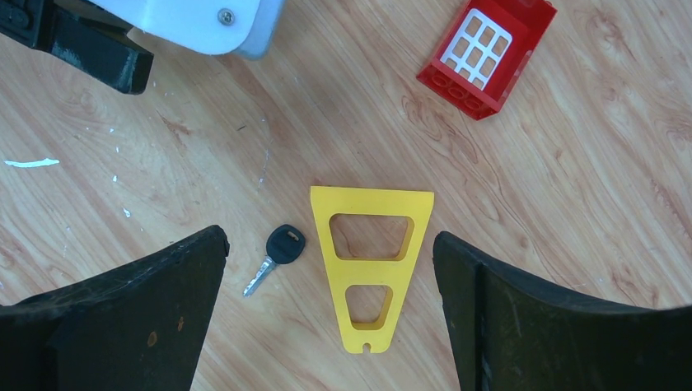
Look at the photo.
Operator: Let me know the depth of point (219,96). In cm, please. Reply in plain English.
Robot: The distance from the camera to point (219,96) comes out to 26.5 cm.
Operator: the depth at point (110,261)? In cm, please. Reply in plain English.
Robot: The distance from the camera to point (110,261) is 25.2 cm.
Operator: quick check: point (197,202) or point (554,267) closer to cam? Reply in plain English.
Robot: Of point (554,267) and point (197,202), the one nearer the lens is point (197,202).
Operator: Need to know if point (450,287) is further from the camera than point (511,34).
Robot: no
Operator: How far would I have to move to get from point (219,96) to point (465,101) in a straight line? In cm, please. Reply in plain English.
Robot: The segment joining point (219,96) and point (465,101) has a length of 19.0 cm.
